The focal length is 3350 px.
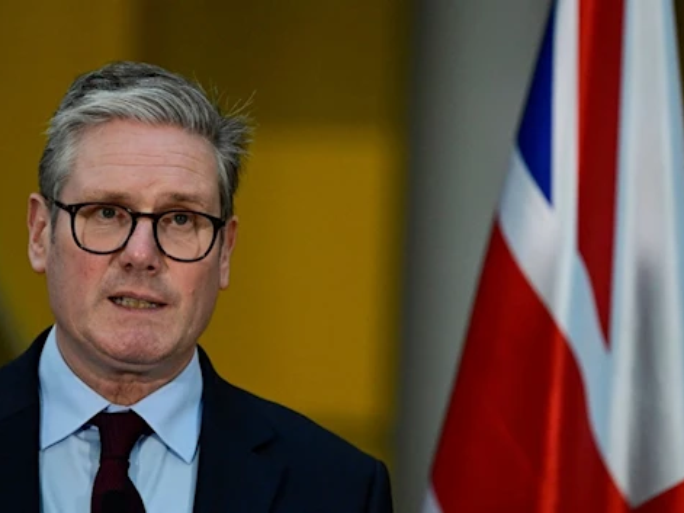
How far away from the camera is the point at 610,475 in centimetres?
532

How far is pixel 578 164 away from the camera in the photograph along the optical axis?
544 cm

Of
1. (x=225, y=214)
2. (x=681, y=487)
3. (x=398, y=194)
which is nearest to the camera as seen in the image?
(x=225, y=214)

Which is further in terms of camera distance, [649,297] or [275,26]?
[275,26]

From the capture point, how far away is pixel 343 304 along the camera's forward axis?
319 inches

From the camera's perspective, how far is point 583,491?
210 inches

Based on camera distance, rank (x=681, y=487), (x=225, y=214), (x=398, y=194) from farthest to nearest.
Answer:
(x=398, y=194) > (x=681, y=487) > (x=225, y=214)

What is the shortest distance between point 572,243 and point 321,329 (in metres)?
2.77

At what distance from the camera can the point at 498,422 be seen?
5397mm

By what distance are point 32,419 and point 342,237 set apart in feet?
12.3

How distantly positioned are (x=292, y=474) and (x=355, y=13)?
3.64 metres

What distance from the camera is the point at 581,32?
5503 mm

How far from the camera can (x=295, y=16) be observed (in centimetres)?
811

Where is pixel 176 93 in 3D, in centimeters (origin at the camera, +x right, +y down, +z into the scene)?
(-22, -21, 436)

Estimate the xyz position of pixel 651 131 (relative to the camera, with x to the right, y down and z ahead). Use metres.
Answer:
(0.50, -0.20, 5.42)

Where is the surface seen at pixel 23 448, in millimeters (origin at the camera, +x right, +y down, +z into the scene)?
(-407, 246, 4294)

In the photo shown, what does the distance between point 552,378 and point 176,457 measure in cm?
108

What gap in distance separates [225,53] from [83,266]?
389 cm

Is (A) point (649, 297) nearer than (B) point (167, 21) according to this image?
Yes

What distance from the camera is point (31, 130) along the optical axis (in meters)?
8.15

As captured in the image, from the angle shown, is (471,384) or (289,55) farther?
(289,55)

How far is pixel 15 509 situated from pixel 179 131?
0.55 m

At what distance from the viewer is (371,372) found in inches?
318
